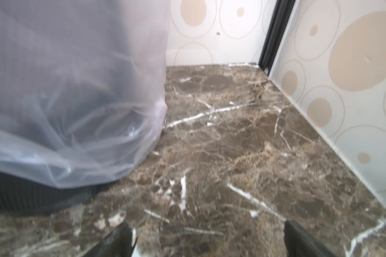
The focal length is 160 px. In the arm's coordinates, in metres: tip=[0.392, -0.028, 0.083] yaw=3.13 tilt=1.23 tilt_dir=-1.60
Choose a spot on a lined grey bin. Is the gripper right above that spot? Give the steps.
Lined grey bin: pixel (43, 97)
Going straight down, the gripper lands at: (203, 255)
Offset right in the picture ≈ -0.091 m
Offset up in the picture ≈ 0.043 m
Picture right, in the arm's axes = (cos(yaw), sin(yaw)) = (cos(3.13), sin(3.13)) = (-1.000, 0.012)
Picture up, in the arm's axes = (-sin(yaw), cos(yaw)) = (-0.012, -1.000)
Move = offset right * picture right + offset up * picture up = -0.091 * (-1.000, 0.012) + 0.043 * (-0.012, -1.000) = (0.090, -0.044) m
New position = tip + move = (0.392, -0.028) + (0.090, -0.044) = (0.482, -0.072) m
Distance to move = sqrt(0.090^2 + (-0.044)^2) = 0.100 m
Lined up (within 0.02 m)? 0.100 >= 0.02, so no
